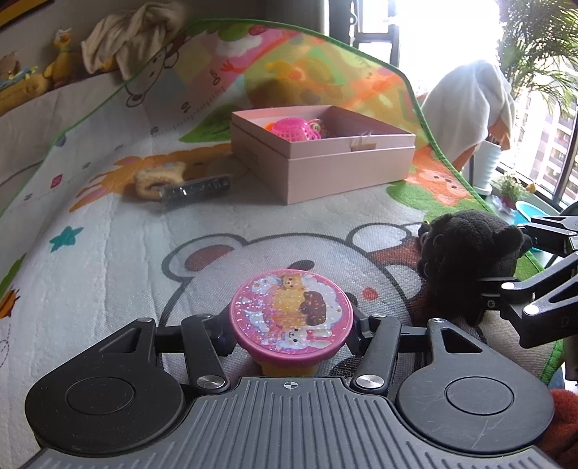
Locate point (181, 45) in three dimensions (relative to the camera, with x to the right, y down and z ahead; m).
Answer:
(-0.284, -0.512, 0.541)

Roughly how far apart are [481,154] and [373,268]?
5.623ft

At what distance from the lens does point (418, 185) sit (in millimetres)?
347

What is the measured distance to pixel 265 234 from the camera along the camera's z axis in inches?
9.43

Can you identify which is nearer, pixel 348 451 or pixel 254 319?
pixel 348 451

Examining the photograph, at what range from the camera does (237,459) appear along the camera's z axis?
0.123 feet

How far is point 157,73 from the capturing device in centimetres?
57.5

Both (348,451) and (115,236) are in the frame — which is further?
(115,236)

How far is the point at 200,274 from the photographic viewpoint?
19.6cm

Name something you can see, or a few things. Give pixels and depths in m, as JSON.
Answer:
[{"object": "pink-lidded yellow toy cup", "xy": [292, 321], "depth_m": 0.106}, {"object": "dark flat bar", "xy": [196, 188], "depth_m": 0.271}, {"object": "white-draped chair", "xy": [473, 107], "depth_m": 0.878}]

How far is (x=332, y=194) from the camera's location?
30.5cm

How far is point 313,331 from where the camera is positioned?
0.102m

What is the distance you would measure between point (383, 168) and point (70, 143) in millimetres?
837

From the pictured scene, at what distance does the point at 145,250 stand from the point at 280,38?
0.525 meters

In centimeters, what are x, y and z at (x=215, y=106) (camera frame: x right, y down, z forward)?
(-16.6, -29.7, 54.4)

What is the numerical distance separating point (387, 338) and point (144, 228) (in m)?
0.237

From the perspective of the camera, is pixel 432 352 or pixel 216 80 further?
pixel 216 80

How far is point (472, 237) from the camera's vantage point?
0.135 m
